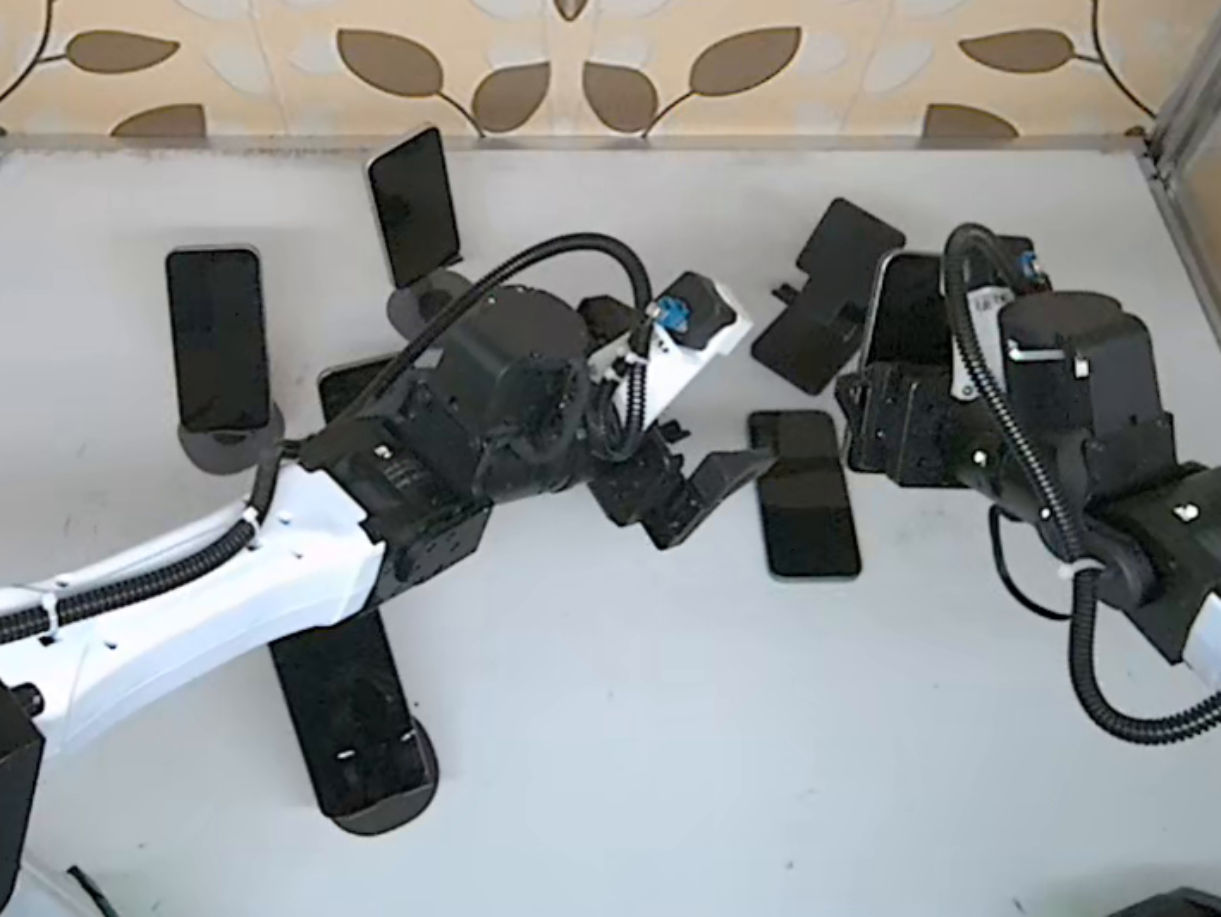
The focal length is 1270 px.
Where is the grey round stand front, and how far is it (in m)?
(387, 812), 0.787 m
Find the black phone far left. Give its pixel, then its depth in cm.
(222, 362), 94.8 cm
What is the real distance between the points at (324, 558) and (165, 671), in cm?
8.3
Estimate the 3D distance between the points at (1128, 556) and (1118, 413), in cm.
7.0
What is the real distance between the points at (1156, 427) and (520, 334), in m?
0.30
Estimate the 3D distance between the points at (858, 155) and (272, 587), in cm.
86.7
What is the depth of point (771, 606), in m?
0.94
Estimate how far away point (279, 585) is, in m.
0.54
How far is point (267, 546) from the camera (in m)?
0.54
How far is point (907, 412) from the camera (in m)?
0.71
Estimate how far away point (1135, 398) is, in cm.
59.6
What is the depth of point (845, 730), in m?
0.88
